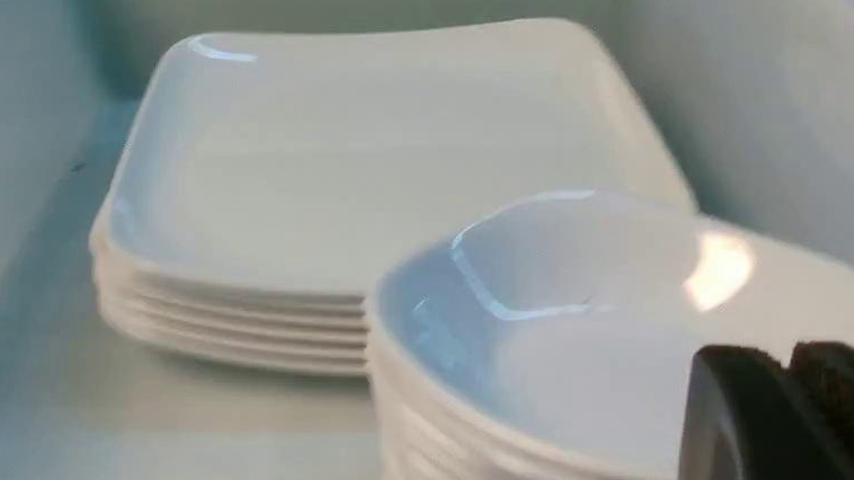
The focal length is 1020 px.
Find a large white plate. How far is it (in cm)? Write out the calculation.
Location: (327, 145)
Endpoints: (116, 173), (665, 148)
Span in pixels = sqrt((665 - 116)^2 + (173 - 148)^2) = 550 px
True span: about 23.6 cm
Distance from the camera = focal length * true span / span in pixels = 1020 * 23.6 / 550 = 43.8 cm
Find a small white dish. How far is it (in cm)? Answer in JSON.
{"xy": [552, 314], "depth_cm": 29.4}
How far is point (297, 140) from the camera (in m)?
0.480
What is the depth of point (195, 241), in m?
0.407
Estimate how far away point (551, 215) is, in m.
0.313
